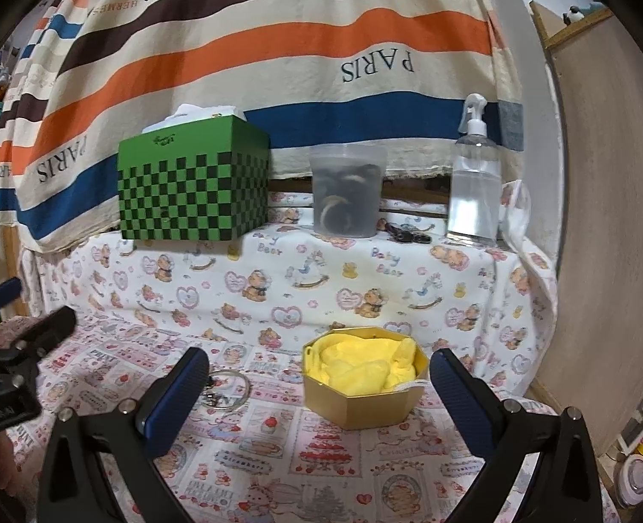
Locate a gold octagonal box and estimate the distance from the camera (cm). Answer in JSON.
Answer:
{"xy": [360, 405], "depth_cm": 18.1}

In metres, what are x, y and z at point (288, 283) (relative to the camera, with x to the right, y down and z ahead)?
(-0.037, 0.024, 0.289)

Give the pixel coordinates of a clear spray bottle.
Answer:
(474, 177)

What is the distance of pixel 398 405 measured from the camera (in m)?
0.18

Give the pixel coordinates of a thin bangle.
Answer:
(228, 388)

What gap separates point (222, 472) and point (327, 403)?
0.10m

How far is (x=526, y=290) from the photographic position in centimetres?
25.9

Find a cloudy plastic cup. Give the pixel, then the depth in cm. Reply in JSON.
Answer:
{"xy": [347, 190], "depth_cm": 27.8}

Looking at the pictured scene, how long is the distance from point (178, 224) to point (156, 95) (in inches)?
9.51

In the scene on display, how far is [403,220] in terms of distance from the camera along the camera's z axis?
1.190 ft

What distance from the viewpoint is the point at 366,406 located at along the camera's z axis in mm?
182

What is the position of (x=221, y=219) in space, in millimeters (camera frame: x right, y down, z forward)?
(-102, -44, 253)

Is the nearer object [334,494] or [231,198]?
[334,494]

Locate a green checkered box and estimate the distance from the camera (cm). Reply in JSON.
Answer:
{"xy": [191, 184], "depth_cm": 24.3}

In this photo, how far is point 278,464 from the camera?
0.493 feet

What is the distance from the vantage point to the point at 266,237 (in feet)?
0.93

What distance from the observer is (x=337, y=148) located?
0.857ft

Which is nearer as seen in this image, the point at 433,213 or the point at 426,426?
the point at 426,426

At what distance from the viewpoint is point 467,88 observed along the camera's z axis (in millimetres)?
265

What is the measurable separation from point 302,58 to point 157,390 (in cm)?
40.2

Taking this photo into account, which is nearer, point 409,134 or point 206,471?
point 206,471

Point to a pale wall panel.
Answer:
(599, 241)

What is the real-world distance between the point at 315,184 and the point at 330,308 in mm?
144
